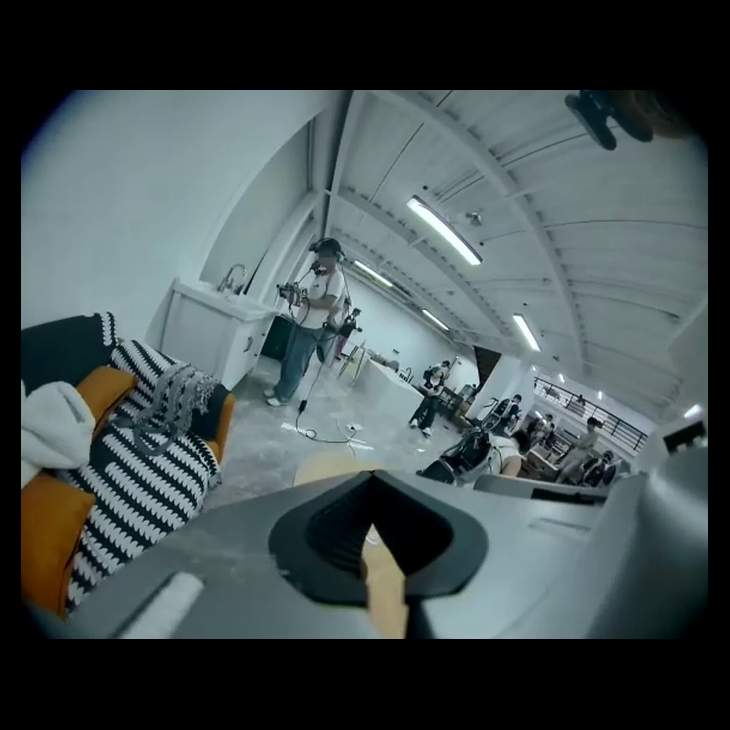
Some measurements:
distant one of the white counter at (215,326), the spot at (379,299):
the spot at (379,299)
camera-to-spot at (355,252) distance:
3.8 m
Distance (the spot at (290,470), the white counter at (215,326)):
1.0 m
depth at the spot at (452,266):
2.8 m
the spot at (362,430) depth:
2.0 m
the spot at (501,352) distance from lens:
4.0 m
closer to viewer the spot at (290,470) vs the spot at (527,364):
the spot at (290,470)
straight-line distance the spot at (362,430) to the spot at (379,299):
3.4 m
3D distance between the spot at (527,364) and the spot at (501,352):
0.7 m
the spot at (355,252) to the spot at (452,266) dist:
2.2 m
